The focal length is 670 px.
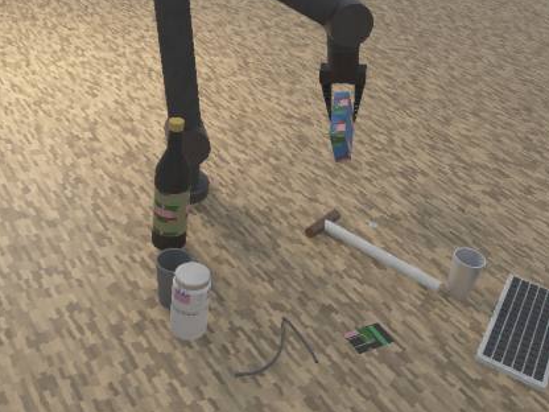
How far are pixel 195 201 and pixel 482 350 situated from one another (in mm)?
714

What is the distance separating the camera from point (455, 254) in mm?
1438

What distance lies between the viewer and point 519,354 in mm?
1323

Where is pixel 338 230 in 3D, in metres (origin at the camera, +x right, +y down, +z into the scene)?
(0.148, 0.055, 1.567)

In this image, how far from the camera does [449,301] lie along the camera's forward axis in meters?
1.449

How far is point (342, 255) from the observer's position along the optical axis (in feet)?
5.018

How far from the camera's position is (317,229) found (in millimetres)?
1562

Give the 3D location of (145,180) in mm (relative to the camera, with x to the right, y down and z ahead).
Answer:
(-324, -65, 1673)

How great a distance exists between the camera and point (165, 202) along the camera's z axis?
1386mm

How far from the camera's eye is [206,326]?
1.272 m

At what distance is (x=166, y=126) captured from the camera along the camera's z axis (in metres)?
1.569

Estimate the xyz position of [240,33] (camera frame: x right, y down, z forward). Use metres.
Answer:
(-0.134, -0.688, 2.628)

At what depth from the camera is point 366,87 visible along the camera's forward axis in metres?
2.336

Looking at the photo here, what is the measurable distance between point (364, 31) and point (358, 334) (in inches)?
24.81
